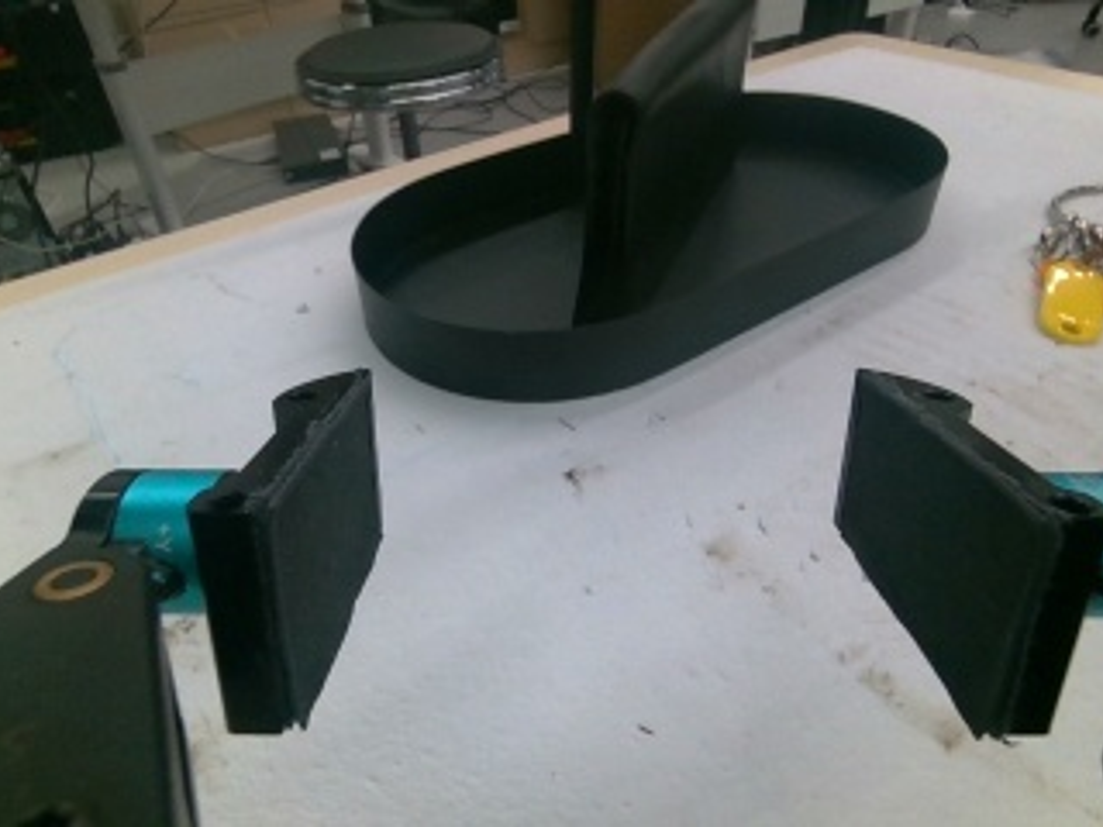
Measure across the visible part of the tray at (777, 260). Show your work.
Physical span ≈ 9.4 cm
Edges: (592, 114), (712, 347)
Apparent span = √((712 − 592)² + (347 − 114)²) = 262 px
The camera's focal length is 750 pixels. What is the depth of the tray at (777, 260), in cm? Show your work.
Distance from the camera = focal length × physical span ÷ apparent span = 750 × 9.4 ÷ 262 = 26.9 cm
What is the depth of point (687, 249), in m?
0.34
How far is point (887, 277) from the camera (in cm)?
31.8
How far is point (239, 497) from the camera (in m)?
0.07
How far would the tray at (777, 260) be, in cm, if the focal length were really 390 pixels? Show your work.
Distance from the camera = focal length × physical span ÷ apparent span = 390 × 9.4 ÷ 262 = 14.0 cm
